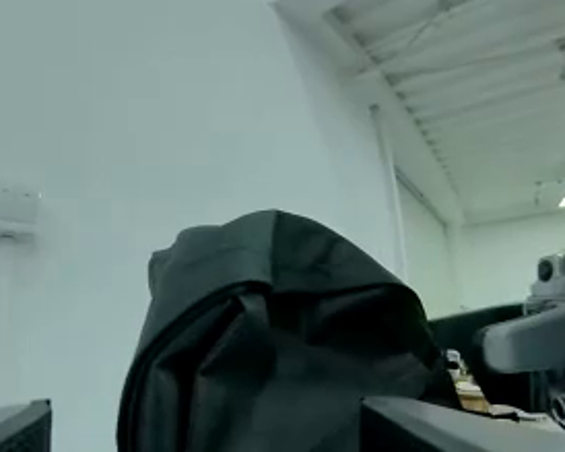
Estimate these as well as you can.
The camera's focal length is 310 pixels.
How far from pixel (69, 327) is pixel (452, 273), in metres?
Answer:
Around 5.71m
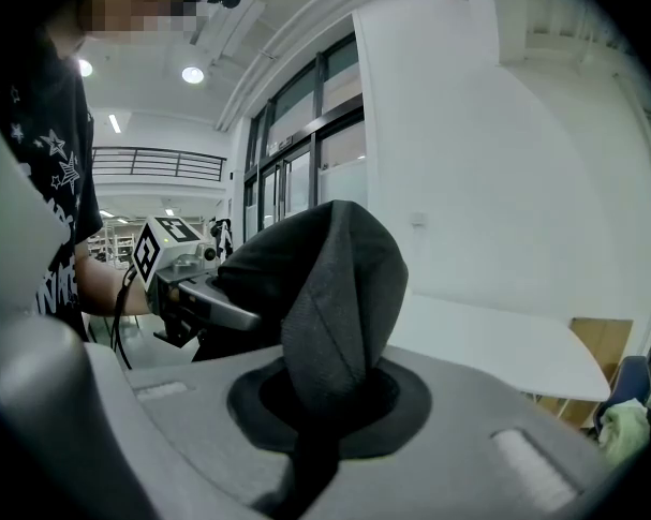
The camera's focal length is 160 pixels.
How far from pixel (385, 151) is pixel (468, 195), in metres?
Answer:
Around 0.66m
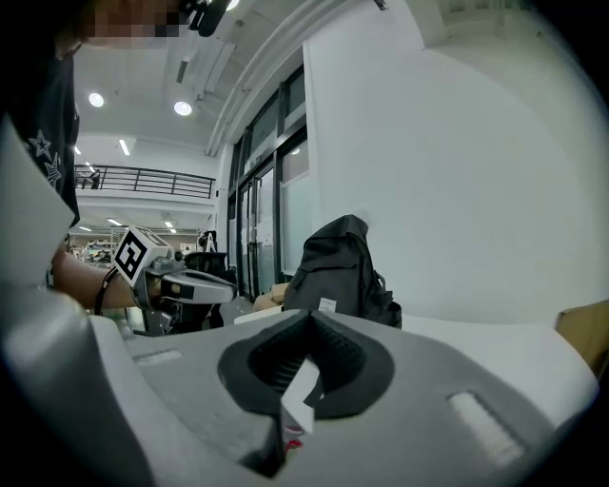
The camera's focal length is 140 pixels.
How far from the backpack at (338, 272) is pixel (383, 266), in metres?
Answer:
Around 0.51m
